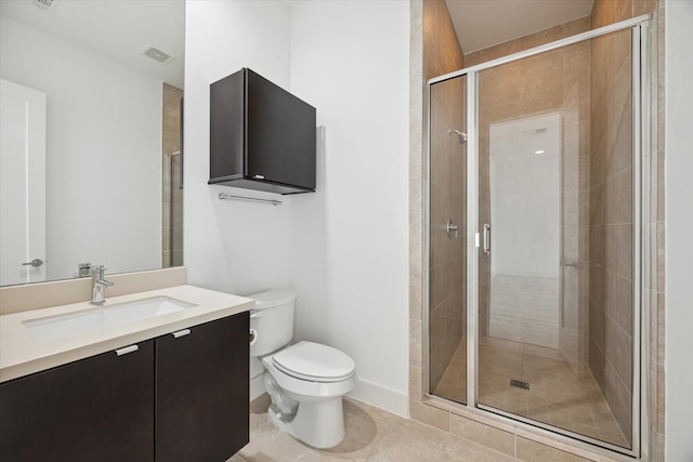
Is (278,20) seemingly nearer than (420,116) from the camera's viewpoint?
No

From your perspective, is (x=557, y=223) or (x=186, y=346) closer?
(x=186, y=346)

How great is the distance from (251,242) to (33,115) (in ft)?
3.76

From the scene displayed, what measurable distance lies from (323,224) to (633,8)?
198cm

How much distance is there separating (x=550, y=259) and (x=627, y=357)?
1.90 feet

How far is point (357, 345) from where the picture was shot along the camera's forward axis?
1960 millimetres

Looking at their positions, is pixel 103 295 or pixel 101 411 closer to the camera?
pixel 101 411

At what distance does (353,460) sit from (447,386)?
0.69 metres

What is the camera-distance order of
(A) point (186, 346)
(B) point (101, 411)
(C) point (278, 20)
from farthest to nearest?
1. (C) point (278, 20)
2. (A) point (186, 346)
3. (B) point (101, 411)

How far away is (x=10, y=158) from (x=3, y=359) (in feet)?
2.74

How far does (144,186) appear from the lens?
1.49 meters

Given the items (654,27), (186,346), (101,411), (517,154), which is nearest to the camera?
(101,411)

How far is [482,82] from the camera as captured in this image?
1679 millimetres

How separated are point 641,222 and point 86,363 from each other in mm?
2102

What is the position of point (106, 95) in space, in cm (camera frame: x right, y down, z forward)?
(-111, -63, 136)

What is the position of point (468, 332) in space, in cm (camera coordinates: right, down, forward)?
(71, 59, 172)

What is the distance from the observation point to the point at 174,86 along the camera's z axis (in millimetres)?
1589

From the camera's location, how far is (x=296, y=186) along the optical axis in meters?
1.90

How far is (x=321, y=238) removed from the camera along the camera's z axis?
2111 millimetres

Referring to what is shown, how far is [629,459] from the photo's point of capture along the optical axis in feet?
4.22

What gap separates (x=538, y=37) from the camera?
8.68ft

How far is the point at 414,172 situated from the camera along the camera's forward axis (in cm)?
174

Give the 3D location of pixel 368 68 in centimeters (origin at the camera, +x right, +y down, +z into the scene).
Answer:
(14, -106, 192)
